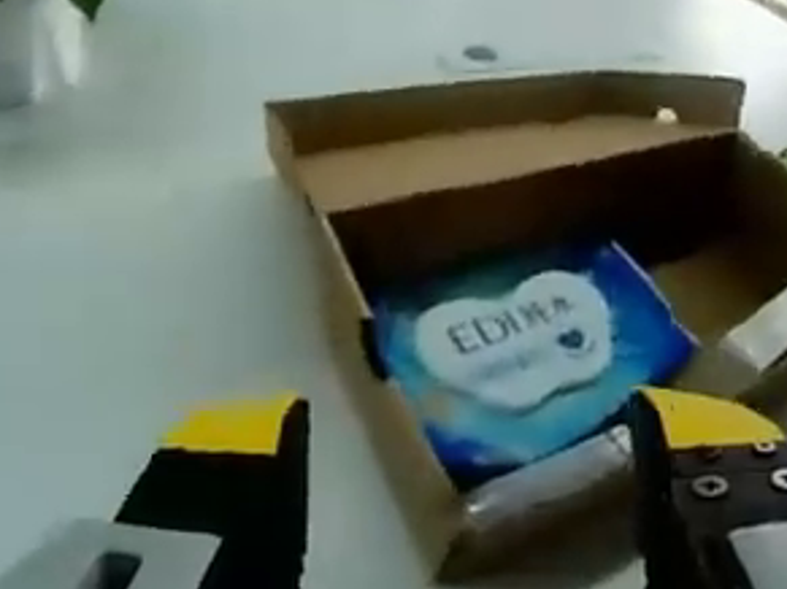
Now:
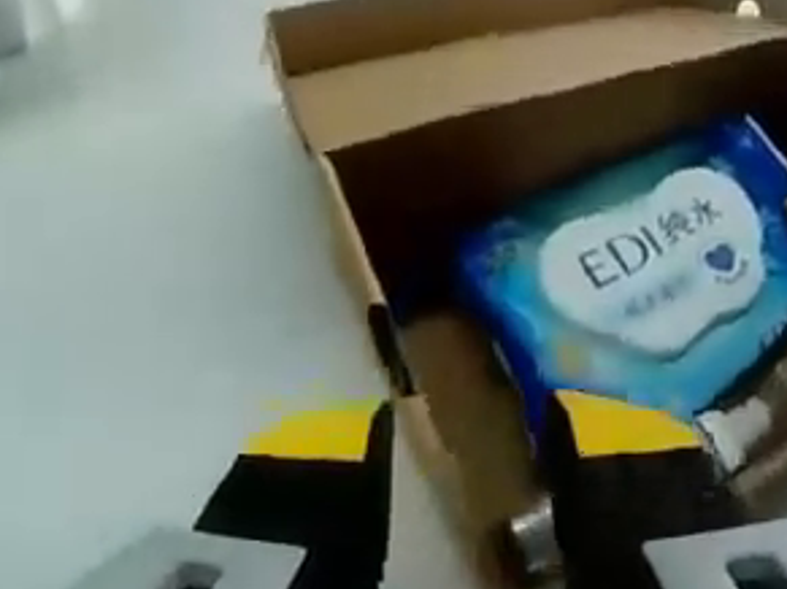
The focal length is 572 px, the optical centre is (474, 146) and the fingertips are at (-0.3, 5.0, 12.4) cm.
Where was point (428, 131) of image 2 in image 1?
[402, 203]
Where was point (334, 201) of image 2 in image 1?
[330, 251]
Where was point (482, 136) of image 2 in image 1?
[442, 211]
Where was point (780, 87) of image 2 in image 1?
[684, 181]
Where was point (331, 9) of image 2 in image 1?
[325, 104]
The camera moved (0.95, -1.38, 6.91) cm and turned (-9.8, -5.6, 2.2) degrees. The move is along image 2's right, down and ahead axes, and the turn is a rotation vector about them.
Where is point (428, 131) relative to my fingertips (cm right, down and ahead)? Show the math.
In image 1: (402, 203)
Lens distortion: small
Corrected for the turn = (402, 203) rotated by (9.8, 5.6, -2.2) degrees = (459, 106)
Parallax in x = 459 - 428 = 31 px
Pixels from centre = 459 - 474 = -15 px
Depth = (focal length × move right - pixels from centre × move ahead) / parallax = (572 × 0.95 - (-15) × 6.91) / 31 = (543.4 - (-103.65)) / 31 = 647.05 / 31 = 20.9 cm
Right of the camera = (x - centre x) × depth / focal length = (428 - 474) × 20.9 / 572 = -1.7 cm
Down from the camera = (y - centre y) × depth / focal length = (131 - 146) × 20.9 / 572 = -0.5 cm
Offset = (right, down, depth) - fingertips = (-1.7, -0.5, 20.9) - (-0.3, 5.0, 12.4) = (-1.4, -5.5, 8.5) cm
Between the fingers? no
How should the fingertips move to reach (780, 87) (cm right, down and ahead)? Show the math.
In image 1: (684, 181)
Lens distortion: too large to triangulate
Estimated depth ≈ 28.8 cm
Right of the camera ≈ 17.2 cm
Down from the camera ≈ -3.3 cm
Offset = (right, down, depth) - fingertips = (17.2, -3.3, 28.8) - (-0.3, 5.0, 12.4) = (17.5, -8.3, 16.4) cm
Between the fingers? no
